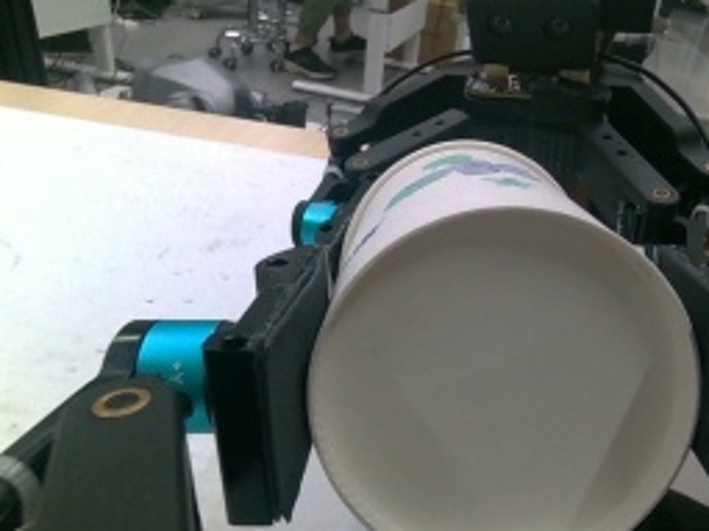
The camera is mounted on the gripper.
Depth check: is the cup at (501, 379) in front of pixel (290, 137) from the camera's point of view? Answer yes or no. yes
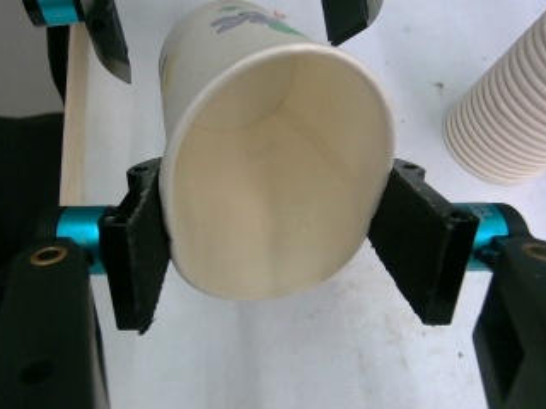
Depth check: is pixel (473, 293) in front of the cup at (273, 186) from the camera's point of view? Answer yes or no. no
